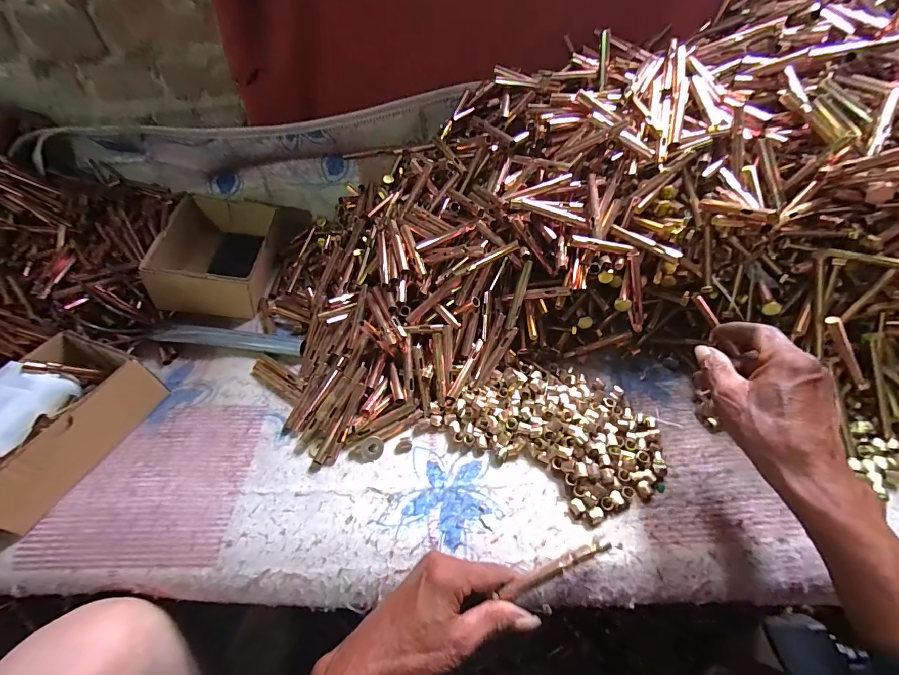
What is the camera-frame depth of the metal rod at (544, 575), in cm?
31.2
